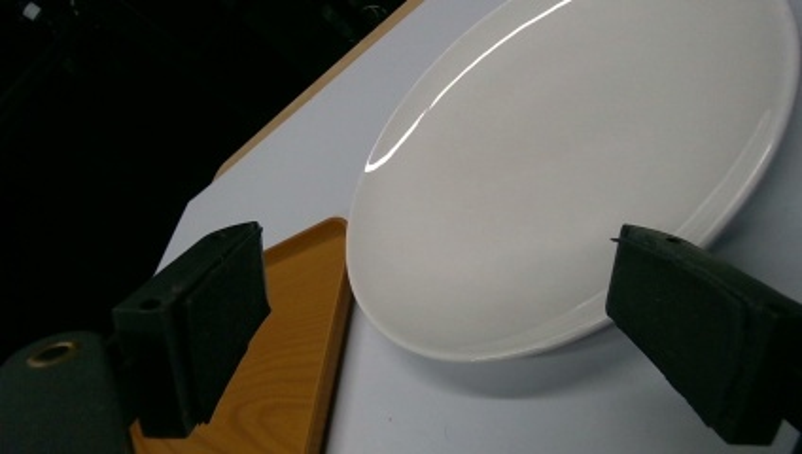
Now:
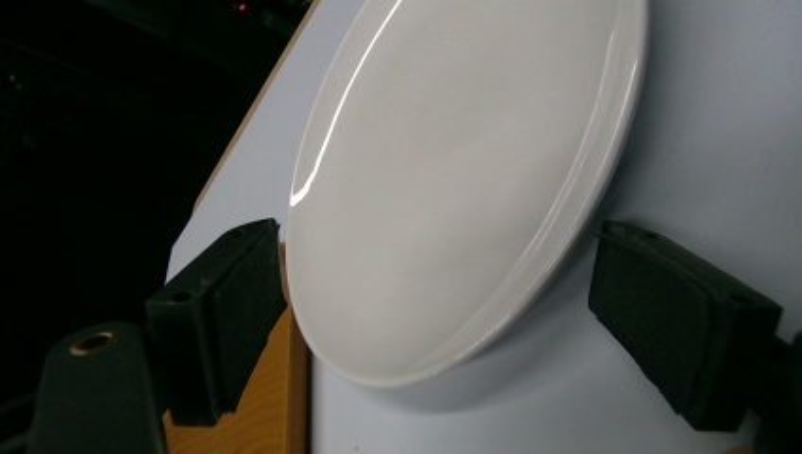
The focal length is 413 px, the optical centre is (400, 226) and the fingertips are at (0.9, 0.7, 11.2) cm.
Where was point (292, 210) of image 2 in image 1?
[364, 177]
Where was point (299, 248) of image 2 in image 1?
[365, 213]
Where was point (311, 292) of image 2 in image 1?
[369, 253]
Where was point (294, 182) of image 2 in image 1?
[372, 152]
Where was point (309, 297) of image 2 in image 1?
[366, 258]
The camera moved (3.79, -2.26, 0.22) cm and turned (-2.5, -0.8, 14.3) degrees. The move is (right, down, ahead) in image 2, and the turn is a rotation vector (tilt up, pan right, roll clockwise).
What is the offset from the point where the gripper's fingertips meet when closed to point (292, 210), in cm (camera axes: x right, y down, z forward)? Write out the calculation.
Same point in image 1: (364, 177)
Lens distortion: small
Corrected for the turn = (364, 177) rotated by (2.5, 0.8, -14.3) degrees = (356, 169)
Parallax in x = 356 - 292 = 64 px
Pixels from centre = 356 - 400 = -44 px
Depth = (focal length * move right - pixels from centre * move ahead) / parallax = (413 * 3.79 - (-44) * 0.22) / 64 = (1565.27 - (-9.68)) / 64 = 1574.95 / 64 = 24.6 cm
Right of the camera = (x - centre x) * depth / focal length = (292 - 400) * 24.6 / 413 = -6.4 cm
Down from the camera = (y - centre y) * depth / focal length = (210 - 226) * 24.6 / 413 = -1.0 cm
Offset = (right, down, depth) - fingertips = (-6.4, -1.0, 24.6) - (0.9, 0.7, 11.2) = (-7.3, -1.7, 13.4) cm
Is that point where the fingertips would close? no
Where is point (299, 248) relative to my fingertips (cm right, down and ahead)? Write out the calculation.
Same point in image 1: (365, 213)
Lens distortion: small
Corrected for the turn = (365, 213) rotated by (2.5, 0.8, -14.3) degrees = (366, 203)
Parallax in x = 366 - 299 = 67 px
Pixels from centre = 366 - 400 = -34 px
Depth = (focal length * move right - pixels from centre * move ahead) / parallax = (413 * 3.79 - (-34) * 0.22) / 67 = (1565.27 - (-7.48)) / 67 = 1572.75 / 67 = 23.5 cm
Right of the camera = (x - centre x) * depth / focal length = (299 - 400) * 23.5 / 413 = -5.7 cm
Down from the camera = (y - centre y) * depth / focal length = (248 - 226) * 23.5 / 413 = 1.3 cm
Offset = (right, down, depth) - fingertips = (-5.7, 1.3, 23.5) - (0.9, 0.7, 11.2) = (-6.6, 0.6, 12.3) cm
Is that point where the fingertips would close? no
